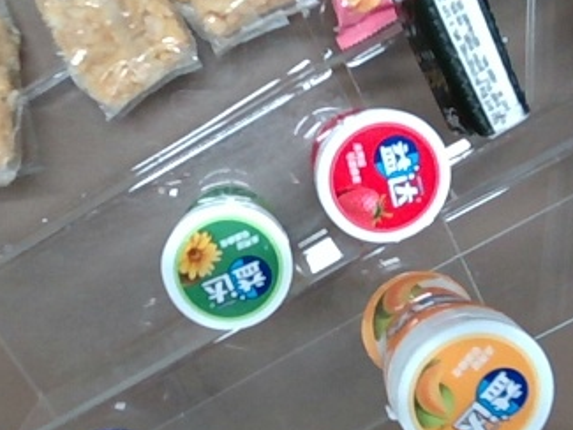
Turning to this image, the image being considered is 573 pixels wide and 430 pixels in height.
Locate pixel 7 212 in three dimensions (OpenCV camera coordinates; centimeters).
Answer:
(-18.4, -0.2, 44.1)

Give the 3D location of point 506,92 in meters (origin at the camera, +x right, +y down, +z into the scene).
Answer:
(0.097, -0.054, 0.308)

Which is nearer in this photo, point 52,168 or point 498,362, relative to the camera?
point 498,362

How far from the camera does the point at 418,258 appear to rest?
463 mm

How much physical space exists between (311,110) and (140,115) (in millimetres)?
110

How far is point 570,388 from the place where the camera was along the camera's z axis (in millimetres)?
482

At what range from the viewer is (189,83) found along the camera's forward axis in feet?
1.433

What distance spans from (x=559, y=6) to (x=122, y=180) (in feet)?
0.987

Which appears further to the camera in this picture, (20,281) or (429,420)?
(20,281)

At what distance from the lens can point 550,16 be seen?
0.446 m

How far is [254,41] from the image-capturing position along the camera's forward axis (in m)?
0.434

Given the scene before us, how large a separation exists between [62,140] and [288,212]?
15.4 centimetres

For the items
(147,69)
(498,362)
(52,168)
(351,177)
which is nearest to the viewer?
(498,362)

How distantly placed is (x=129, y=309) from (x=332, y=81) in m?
0.202

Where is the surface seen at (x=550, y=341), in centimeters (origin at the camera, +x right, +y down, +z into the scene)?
(18.4, 8.8, 47.7)

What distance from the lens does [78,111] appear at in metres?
0.435

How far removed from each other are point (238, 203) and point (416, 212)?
0.074 m

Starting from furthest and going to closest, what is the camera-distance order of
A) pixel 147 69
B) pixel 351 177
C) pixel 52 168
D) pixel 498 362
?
pixel 52 168 → pixel 147 69 → pixel 351 177 → pixel 498 362

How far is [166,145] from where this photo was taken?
1.450ft

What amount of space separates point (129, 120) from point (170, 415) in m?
0.205

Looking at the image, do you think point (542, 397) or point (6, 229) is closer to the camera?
point (542, 397)

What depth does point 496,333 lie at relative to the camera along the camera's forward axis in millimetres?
229

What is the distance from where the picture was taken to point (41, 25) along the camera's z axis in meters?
0.427
